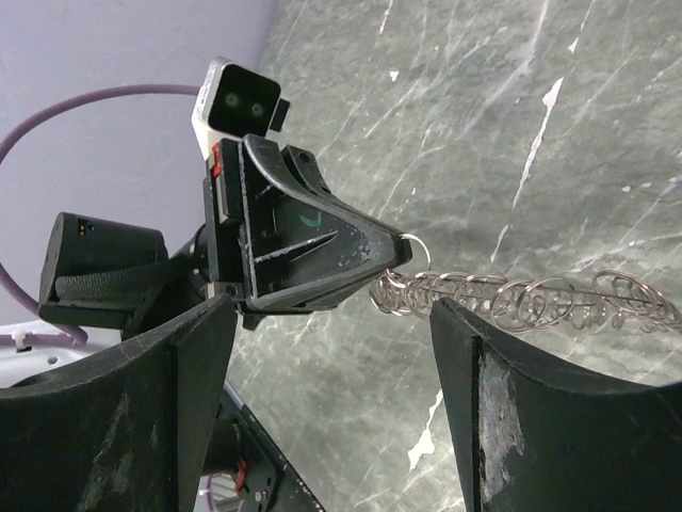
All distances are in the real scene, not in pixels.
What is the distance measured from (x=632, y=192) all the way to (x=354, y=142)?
0.282m

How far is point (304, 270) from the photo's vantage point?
0.212 metres

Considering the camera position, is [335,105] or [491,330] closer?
[491,330]

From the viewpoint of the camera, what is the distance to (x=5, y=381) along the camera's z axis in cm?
26.0

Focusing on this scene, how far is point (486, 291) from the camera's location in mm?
317

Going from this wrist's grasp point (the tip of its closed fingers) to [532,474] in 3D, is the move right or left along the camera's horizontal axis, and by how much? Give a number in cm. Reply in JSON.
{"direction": "right", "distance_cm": 3.4}

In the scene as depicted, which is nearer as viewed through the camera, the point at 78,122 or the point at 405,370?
the point at 405,370

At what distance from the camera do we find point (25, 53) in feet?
1.690

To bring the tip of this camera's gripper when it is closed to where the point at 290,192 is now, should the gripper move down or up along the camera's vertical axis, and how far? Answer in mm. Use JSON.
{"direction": "up", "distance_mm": 48}

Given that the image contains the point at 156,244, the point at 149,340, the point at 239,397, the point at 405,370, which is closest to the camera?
the point at 149,340

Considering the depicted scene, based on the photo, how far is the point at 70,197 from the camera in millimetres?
587

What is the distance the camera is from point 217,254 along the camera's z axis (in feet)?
0.733

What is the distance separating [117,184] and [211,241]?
1.588 feet

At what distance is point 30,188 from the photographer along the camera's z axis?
55.7 centimetres

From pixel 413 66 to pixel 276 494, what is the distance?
1.583 ft

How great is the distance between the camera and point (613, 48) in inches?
11.08

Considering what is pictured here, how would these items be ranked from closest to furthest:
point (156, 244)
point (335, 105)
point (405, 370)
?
point (156, 244), point (405, 370), point (335, 105)

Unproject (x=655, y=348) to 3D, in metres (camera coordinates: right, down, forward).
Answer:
(0.177, 0.055, 0.239)

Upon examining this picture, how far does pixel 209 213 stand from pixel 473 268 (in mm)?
206

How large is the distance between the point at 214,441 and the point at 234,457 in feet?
0.113

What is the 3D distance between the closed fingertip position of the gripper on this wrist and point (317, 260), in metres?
0.060

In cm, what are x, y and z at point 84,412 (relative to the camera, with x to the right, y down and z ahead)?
(-4.2, 2.5, 6.5)

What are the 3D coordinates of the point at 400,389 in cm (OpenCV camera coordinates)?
(4.5, 12.0, 36.9)

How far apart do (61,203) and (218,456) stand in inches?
16.09

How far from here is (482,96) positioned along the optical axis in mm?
353

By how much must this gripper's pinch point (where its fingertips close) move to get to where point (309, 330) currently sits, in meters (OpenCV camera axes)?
(-0.041, 0.070, 0.325)

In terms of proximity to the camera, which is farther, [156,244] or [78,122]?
[78,122]
